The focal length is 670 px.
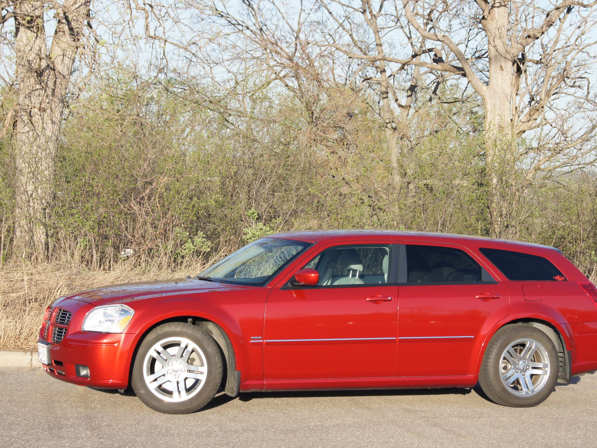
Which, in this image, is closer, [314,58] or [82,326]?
[82,326]

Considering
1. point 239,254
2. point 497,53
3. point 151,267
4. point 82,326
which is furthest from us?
point 497,53

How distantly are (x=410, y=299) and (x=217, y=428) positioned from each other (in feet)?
6.49

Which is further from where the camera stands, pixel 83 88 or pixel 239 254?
pixel 83 88

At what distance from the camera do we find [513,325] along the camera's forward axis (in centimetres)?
608

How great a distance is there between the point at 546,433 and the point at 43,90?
38.2 feet

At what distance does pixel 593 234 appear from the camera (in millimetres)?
14966

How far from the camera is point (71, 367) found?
17.7 feet

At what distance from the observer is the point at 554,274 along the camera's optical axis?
6.37 metres

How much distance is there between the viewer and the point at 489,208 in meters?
14.8

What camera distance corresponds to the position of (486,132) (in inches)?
633

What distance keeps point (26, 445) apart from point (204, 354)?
1448mm

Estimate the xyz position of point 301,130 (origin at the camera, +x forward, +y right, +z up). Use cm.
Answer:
(1672, 7, 232)

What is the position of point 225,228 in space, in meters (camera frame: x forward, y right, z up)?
(15.04, -1.64, -0.11)

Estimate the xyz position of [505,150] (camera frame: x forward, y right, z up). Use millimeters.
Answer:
(14723, 4567, 1619)

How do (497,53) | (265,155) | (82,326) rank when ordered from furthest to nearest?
1. (497,53)
2. (265,155)
3. (82,326)

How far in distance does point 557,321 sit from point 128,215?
382 inches

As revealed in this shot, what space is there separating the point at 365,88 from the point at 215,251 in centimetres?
1133

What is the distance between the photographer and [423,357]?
581cm

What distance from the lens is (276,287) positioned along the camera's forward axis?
569 cm

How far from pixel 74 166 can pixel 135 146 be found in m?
1.37

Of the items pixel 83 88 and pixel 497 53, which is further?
pixel 497 53

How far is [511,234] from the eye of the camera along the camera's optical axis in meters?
14.7
